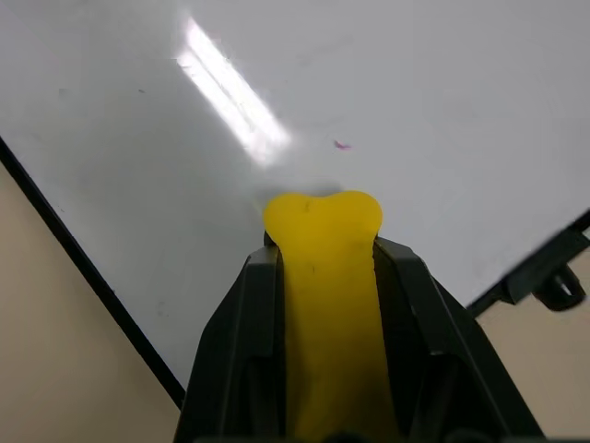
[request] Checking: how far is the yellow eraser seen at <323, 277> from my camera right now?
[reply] approx. 8.9 cm
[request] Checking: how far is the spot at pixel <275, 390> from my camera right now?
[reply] approx. 6.4 cm
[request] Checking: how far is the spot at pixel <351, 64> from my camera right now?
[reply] approx. 11.8 cm
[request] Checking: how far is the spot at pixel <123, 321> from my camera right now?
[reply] approx. 10.1 cm
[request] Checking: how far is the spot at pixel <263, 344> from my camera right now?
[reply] approx. 6.2 cm
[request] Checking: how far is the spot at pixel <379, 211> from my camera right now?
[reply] approx. 9.9 cm
